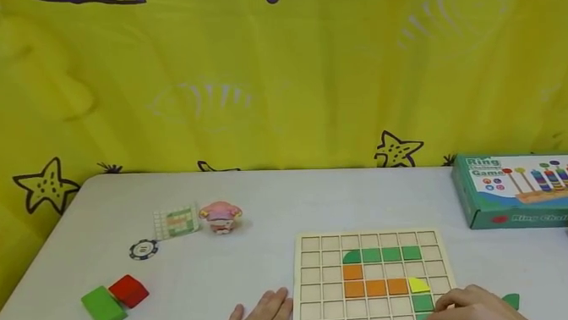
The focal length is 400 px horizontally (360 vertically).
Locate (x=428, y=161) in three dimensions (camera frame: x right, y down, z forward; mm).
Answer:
(261, 1, 695)

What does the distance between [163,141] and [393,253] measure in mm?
431

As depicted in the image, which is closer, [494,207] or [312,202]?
[494,207]

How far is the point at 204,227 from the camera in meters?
0.650

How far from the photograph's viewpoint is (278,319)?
19.14 inches

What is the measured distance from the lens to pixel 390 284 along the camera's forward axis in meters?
0.517

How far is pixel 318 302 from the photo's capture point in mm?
511

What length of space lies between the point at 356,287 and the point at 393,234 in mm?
113

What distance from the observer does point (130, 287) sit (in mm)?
548

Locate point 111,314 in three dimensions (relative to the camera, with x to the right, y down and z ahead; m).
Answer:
(-0.215, 0.218, 0.536)

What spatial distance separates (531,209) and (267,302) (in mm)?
412

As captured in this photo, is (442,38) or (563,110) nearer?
(442,38)

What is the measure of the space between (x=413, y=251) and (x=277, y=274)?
19.9 centimetres

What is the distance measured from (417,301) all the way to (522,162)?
0.325 metres

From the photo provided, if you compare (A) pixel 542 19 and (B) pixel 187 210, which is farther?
(B) pixel 187 210

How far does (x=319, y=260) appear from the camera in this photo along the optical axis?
56.3cm

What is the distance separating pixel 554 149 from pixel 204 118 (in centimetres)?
60.6

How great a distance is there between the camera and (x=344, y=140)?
68.7cm

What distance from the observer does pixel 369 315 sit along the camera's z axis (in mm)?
486

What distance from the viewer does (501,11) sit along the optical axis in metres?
0.491

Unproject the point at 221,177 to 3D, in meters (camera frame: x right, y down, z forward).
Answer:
(-0.109, 0.036, 0.752)
